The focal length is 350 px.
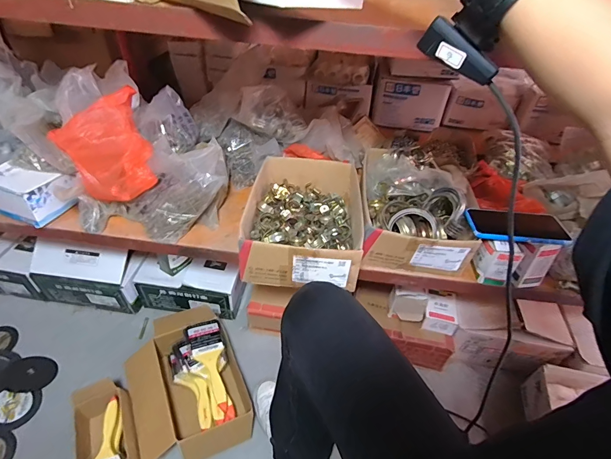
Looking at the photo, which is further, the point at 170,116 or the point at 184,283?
the point at 184,283

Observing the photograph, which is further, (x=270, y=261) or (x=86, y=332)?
(x=86, y=332)

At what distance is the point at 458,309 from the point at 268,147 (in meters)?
0.56

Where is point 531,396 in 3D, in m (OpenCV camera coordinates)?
(0.471, 0.348, 0.723)

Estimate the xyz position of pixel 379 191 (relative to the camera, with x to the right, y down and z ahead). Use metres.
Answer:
(0.155, -0.080, 0.721)

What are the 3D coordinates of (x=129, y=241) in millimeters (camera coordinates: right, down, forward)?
(-340, 23, 671)

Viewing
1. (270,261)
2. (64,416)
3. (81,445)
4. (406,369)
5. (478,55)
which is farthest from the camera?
(64,416)

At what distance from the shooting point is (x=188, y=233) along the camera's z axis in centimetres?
69.7

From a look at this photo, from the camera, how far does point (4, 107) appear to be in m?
0.62

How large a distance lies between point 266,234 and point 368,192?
0.24 m

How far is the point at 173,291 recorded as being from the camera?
87.0cm

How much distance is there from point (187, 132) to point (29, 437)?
2.312 ft

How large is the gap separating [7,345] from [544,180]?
1.32 m

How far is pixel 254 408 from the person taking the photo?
0.73 metres

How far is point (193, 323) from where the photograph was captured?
2.609 feet

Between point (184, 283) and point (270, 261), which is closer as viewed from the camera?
point (270, 261)

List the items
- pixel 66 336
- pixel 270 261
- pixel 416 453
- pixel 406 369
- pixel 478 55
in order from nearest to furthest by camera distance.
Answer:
pixel 478 55 < pixel 416 453 < pixel 406 369 < pixel 270 261 < pixel 66 336

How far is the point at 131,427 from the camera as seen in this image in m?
0.66

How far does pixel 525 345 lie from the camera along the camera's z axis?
754 mm

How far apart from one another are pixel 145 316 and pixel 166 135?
491 millimetres

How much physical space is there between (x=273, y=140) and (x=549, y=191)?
0.63 metres

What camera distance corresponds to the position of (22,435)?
2.306 feet

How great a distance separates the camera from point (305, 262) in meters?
0.55
